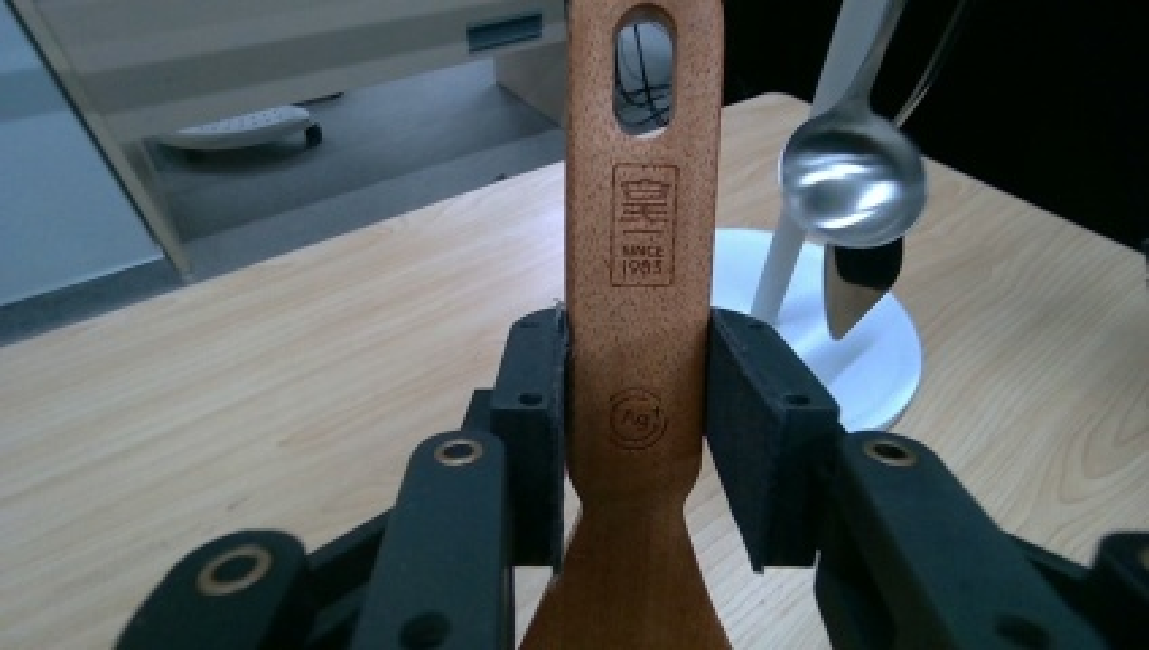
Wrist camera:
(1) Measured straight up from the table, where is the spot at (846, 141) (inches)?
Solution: 6.6 inches
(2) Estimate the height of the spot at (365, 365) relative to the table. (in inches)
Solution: 0.0 inches
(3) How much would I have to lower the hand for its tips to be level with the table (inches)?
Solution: 8.2 inches
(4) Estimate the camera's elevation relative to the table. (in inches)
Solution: 11.6 inches
